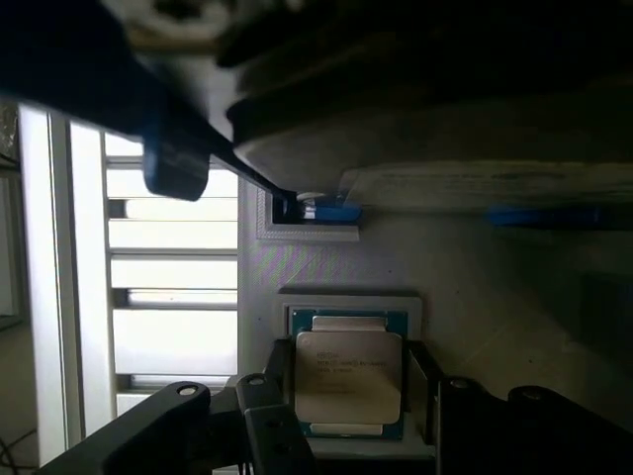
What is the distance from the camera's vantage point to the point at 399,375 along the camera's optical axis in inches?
5.58

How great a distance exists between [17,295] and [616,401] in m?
1.15

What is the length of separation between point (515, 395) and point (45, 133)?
0.660ft

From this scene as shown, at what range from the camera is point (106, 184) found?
17.1 cm

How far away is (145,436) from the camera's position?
81mm

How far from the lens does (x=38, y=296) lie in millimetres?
172

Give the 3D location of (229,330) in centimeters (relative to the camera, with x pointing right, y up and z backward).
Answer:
(-3.8, -3.9, -17.4)

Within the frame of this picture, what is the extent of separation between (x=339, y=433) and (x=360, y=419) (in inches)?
0.58

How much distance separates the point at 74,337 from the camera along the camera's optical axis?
17.8 centimetres

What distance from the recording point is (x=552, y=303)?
0.528 feet

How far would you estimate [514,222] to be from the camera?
151 mm

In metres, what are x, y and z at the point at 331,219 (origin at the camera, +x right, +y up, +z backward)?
(0.006, 0.009, -0.154)

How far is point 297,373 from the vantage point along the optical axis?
14.4 cm

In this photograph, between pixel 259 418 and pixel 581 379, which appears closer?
pixel 259 418

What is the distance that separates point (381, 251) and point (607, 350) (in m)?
0.10

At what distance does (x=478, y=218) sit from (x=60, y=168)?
18.1 cm

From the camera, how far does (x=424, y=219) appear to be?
0.16 metres

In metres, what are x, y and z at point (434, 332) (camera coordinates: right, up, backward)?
(0.050, -0.038, -0.163)

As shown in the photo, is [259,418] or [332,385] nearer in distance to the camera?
[259,418]

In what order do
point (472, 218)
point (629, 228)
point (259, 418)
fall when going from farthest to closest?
point (472, 218), point (629, 228), point (259, 418)

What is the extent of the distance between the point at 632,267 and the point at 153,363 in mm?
210

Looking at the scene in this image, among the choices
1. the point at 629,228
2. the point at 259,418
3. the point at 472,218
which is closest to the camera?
the point at 259,418
